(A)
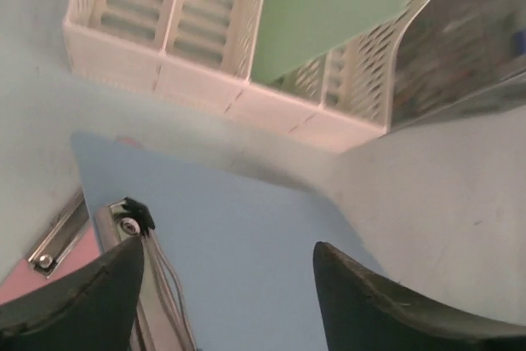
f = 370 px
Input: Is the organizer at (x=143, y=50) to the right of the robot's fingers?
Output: no
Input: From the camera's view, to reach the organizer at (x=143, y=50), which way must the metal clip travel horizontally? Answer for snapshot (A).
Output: right
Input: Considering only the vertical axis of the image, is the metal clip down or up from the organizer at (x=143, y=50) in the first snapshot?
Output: down
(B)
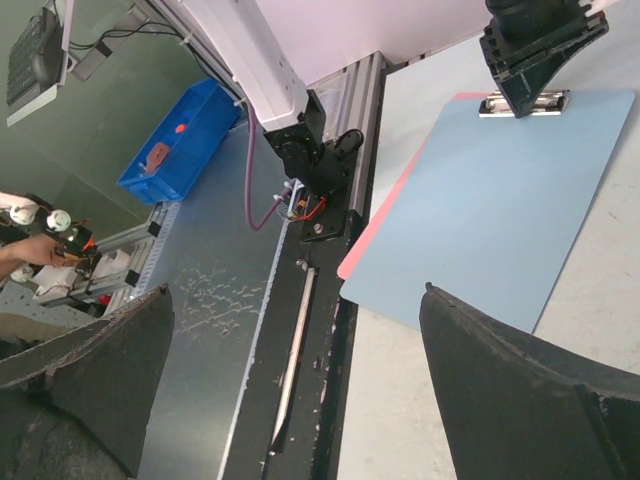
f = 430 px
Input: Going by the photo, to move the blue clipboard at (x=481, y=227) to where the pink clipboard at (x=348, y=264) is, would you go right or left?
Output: left
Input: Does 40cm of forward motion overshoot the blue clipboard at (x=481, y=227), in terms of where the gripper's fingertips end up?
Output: yes
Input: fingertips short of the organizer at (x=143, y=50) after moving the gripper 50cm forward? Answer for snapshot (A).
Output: no
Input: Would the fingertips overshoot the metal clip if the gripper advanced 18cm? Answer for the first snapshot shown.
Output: yes
